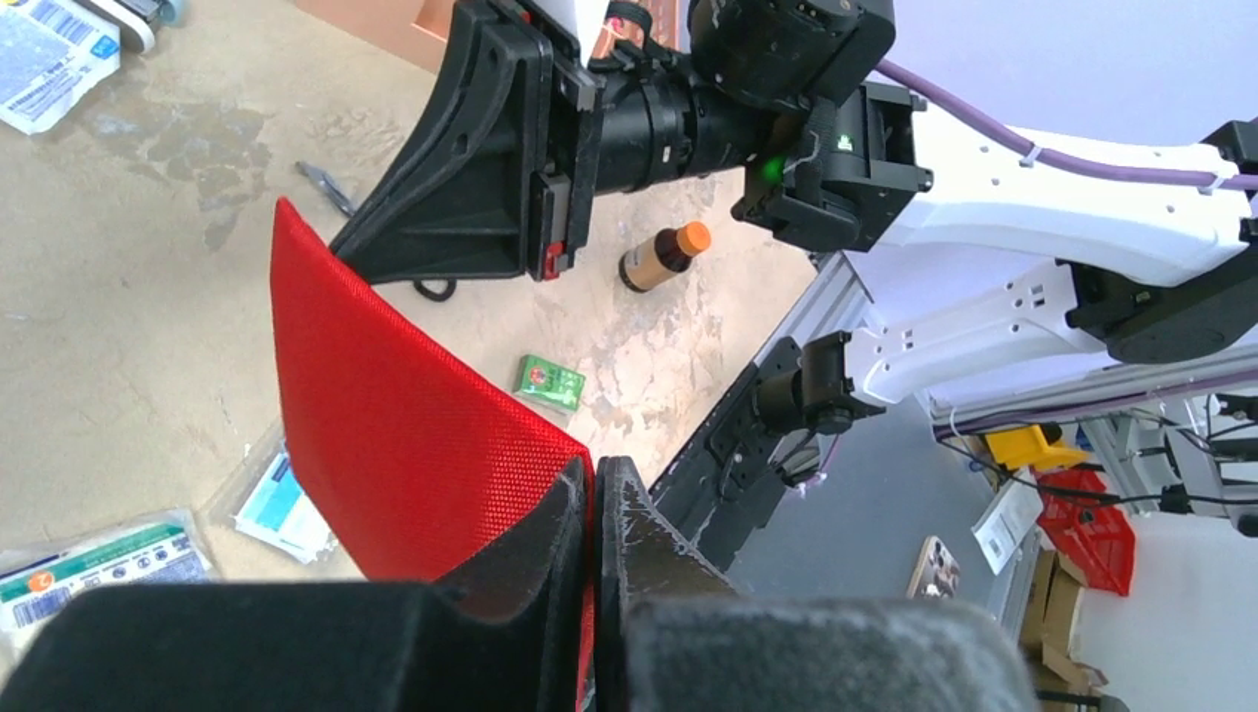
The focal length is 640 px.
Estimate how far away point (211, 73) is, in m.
0.457
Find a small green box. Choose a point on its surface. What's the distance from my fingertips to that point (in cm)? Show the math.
Where the fingertips would meet: at (605, 470), depth ≈ 14.8 cm
Small green box: at (552, 384), depth ≈ 54.3 cm
Forward = object depth - fingertip depth = 54.3 - 14.8 = 39.5 cm
Right of the fingertips ≈ -6.5 cm
Down from the fingertips ≈ -0.6 cm
Total distance = sqrt(forward^2 + right^2 + down^2) = sqrt(39.5^2 + (-6.5)^2 + (-0.6)^2) = 40.0 cm
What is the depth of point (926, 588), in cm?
78.9
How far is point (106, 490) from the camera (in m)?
0.366
